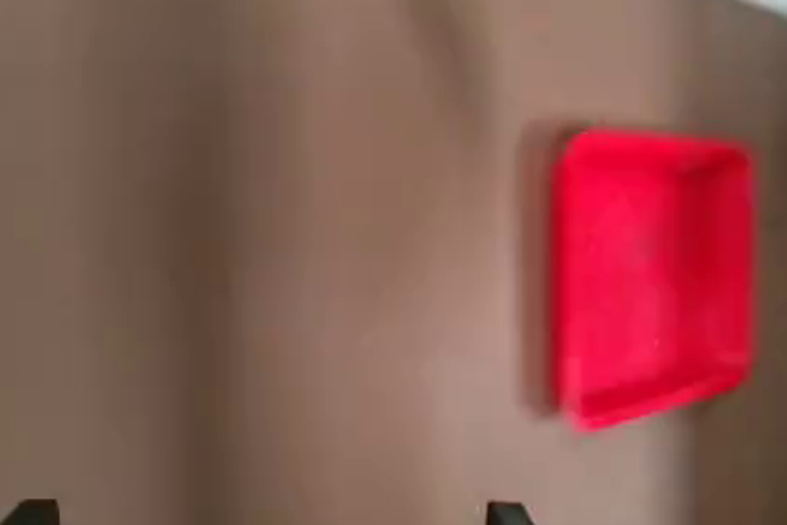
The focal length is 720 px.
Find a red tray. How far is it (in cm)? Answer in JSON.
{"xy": [653, 207], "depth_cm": 72.7}
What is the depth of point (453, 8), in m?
0.554
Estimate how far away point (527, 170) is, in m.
0.611
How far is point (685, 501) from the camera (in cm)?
78.0
